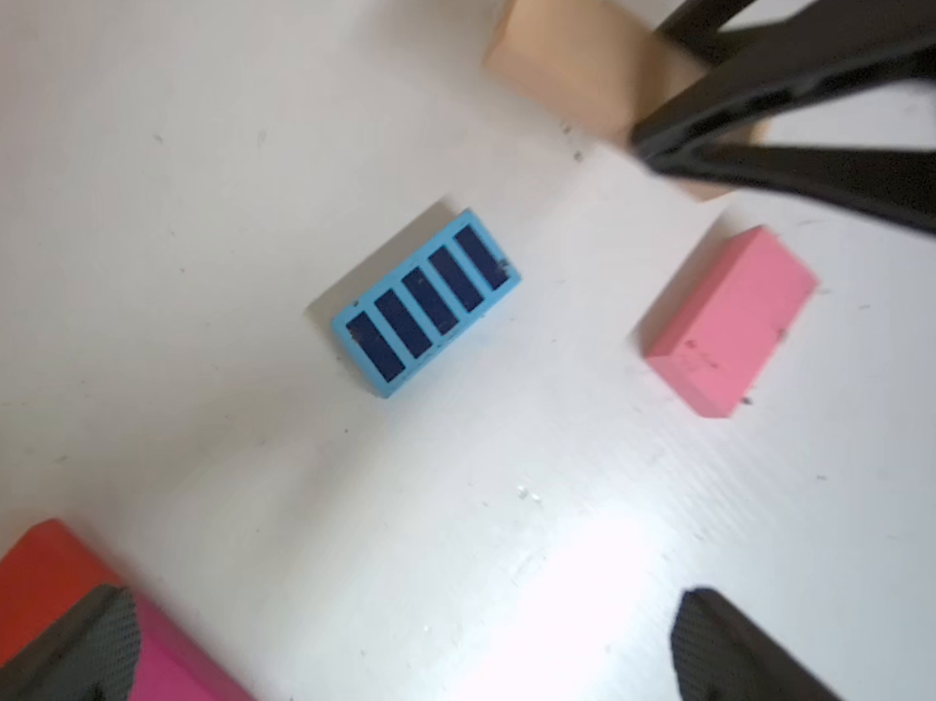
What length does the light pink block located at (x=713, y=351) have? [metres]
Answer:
0.062 m.
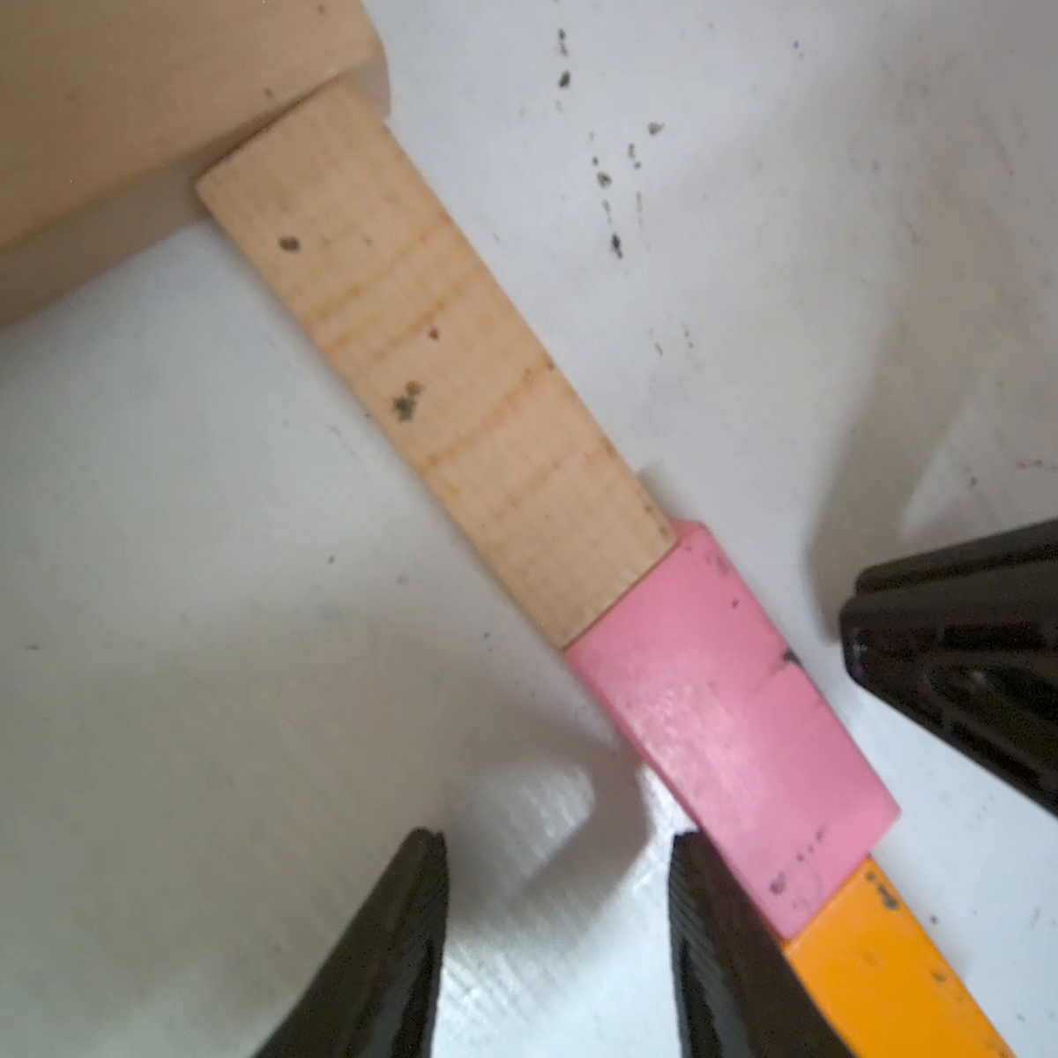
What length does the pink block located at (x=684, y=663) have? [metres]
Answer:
0.059 m.
